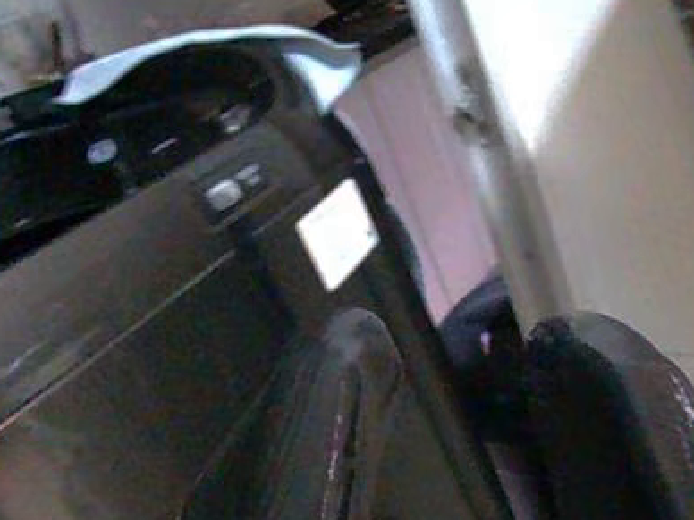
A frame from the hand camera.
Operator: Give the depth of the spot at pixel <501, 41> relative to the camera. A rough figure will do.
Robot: Roughly 0.43 meters
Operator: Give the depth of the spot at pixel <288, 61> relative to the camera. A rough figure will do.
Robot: Roughly 0.45 meters
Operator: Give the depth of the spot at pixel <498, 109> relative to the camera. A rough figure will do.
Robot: Roughly 0.45 meters
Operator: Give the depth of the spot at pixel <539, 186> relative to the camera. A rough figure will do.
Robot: Roughly 0.47 meters
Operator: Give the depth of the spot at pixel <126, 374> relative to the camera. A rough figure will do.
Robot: Roughly 0.34 meters
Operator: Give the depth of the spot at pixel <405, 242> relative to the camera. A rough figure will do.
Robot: Roughly 0.49 meters
